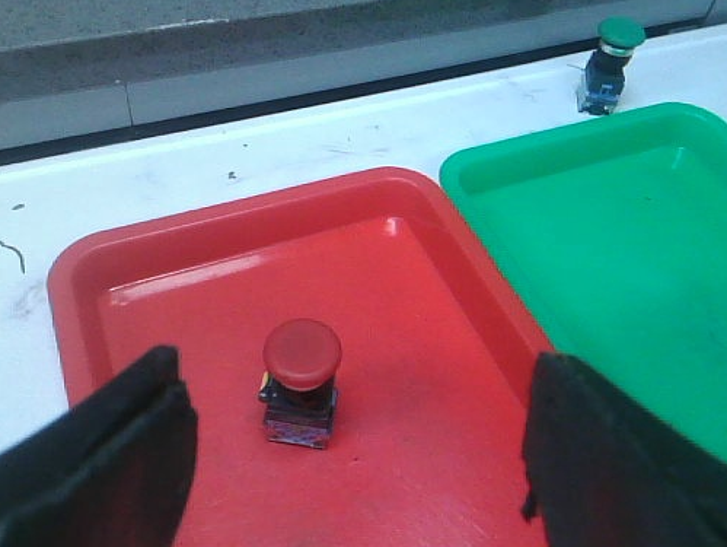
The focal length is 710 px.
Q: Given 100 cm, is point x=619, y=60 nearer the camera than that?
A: yes
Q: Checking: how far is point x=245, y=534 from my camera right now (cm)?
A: 36.9
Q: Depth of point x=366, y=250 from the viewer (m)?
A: 0.499
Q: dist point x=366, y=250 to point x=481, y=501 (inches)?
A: 7.3
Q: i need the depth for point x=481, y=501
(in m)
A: 0.390
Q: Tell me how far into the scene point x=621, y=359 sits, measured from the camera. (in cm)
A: 45.7
